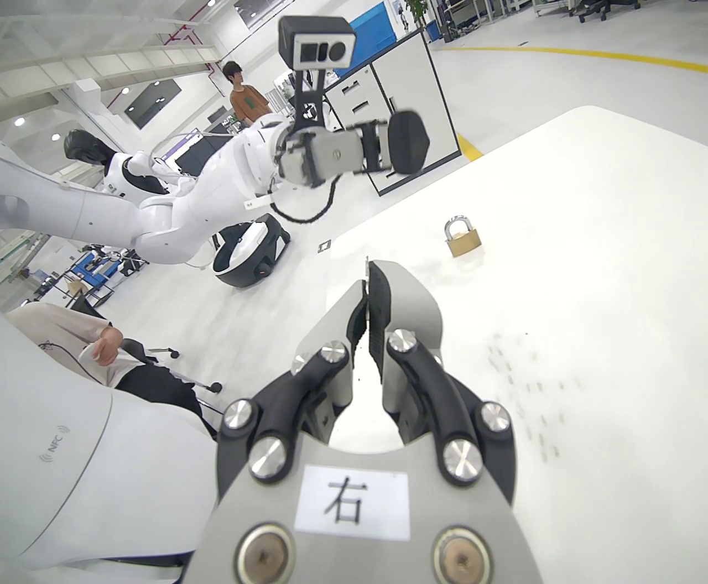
Q1. In this photo, does the spot at pixel column 162, row 483 lie less than 10 centimeters from the point the shot was taken from?
A) No
B) Yes
A1. A

Q2. Distance of the lock @ column 463, row 239 from the lens?
A) 65.1 centimeters
B) 38.0 centimeters
A2. B

Q3. Which one is closer to the lens, the spot at pixel column 561, row 493 or the spot at pixel column 535, row 391, in this image?
A) the spot at pixel column 561, row 493
B) the spot at pixel column 535, row 391
A3. A

Q4. Please give distance of the spot at pixel column 366, row 83 from the lock @ column 463, row 239.
A) 21.8 centimeters
B) 183.1 centimeters
C) 90.0 centimeters
D) 44.3 centimeters
A4. B

Q5. Is the spot at pixel column 551, row 328 in excess of 54 centimeters from the lens?
A) No
B) Yes
A5. A

Q6. What depth would a depth sensor at the camera report for the spot at pixel column 137, row 186?
A) 255.4 centimeters
B) 143.4 centimeters
A6. B

Q7. Where along the depth axis is the spot at pixel column 366, row 83, counting from the camera?
A) 51.4 centimeters
B) 28.0 centimeters
C) 94.1 centimeters
D) 172.5 centimeters
A7. D

